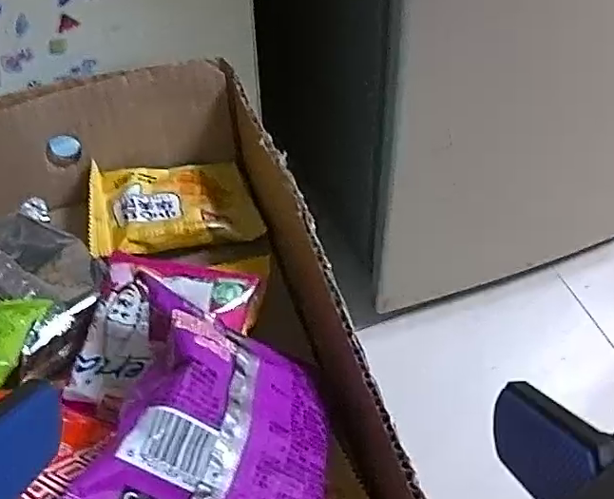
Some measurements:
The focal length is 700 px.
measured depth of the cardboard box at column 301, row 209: 0.293 m.
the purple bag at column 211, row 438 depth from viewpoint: 0.209 m.
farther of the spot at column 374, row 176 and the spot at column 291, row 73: The spot at column 291, row 73.
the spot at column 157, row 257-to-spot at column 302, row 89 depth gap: 0.280 m.
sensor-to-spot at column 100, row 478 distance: 0.188 m.
